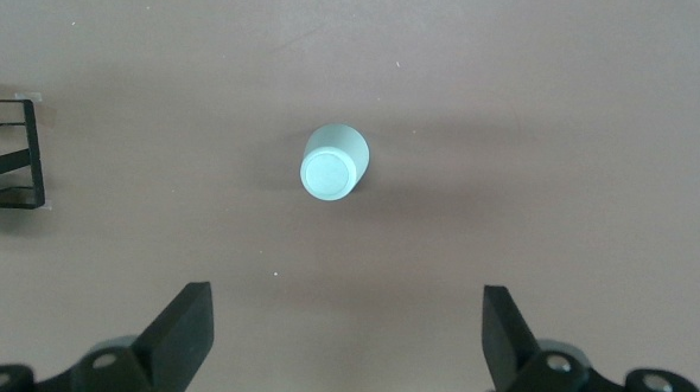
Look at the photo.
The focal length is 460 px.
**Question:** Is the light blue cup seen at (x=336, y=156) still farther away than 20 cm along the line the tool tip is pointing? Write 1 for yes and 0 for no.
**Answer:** 1

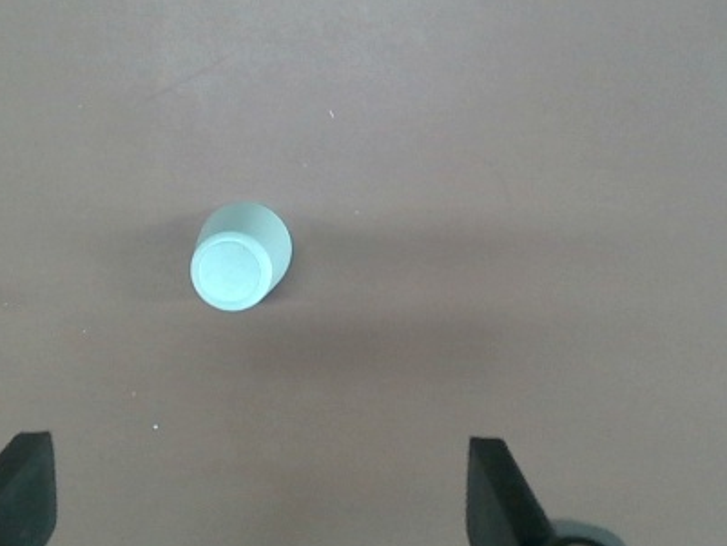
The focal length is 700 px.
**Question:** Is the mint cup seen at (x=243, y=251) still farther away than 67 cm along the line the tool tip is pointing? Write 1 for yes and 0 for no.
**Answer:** 0

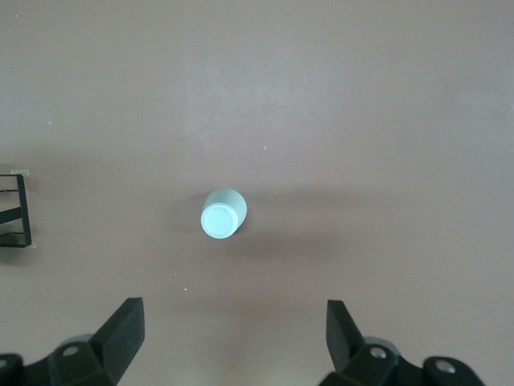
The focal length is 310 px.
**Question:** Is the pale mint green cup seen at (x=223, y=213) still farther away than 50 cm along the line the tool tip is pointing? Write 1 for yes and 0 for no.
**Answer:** 0

